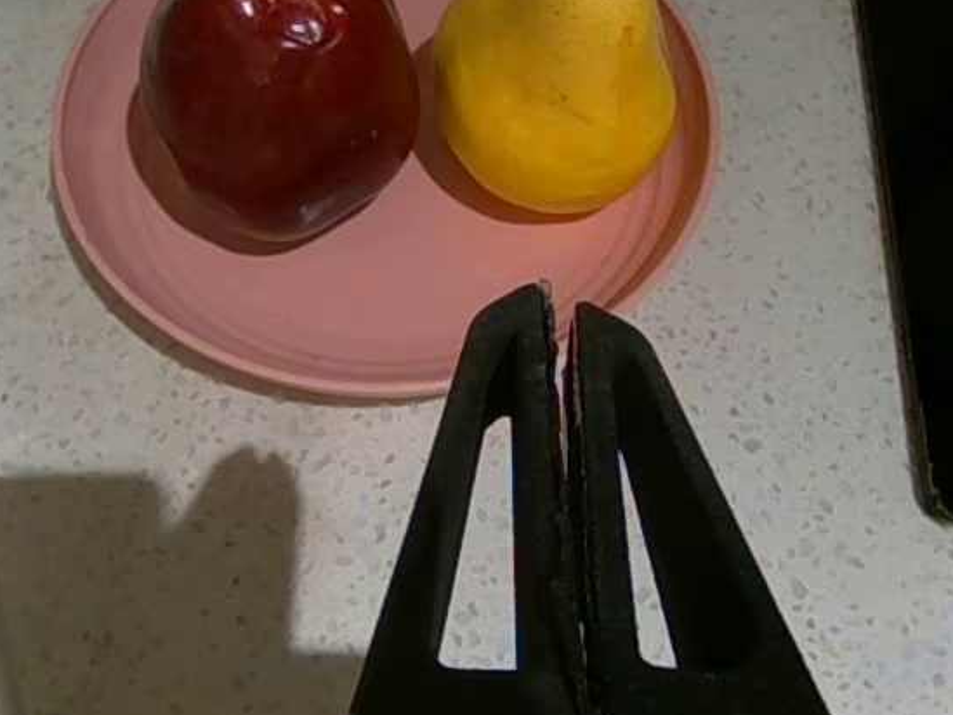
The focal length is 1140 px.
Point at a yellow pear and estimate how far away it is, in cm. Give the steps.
Pixel: (558, 70)
Edges: (436, 92), (669, 55)
Apparent size = sqrt((669 - 436)**2 + (92 - 55)**2) = 236 px
Actual size ~ 6.4 cm
Depth = focal length * actual size / apparent size = 1140 * 6.4 / 236 = 30.9 cm
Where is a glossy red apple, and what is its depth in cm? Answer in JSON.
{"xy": [275, 70], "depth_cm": 27.4}
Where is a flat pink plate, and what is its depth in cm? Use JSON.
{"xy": [365, 297], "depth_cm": 32.8}
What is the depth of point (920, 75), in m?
0.382
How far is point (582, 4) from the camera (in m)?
0.281
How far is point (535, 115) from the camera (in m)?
0.302
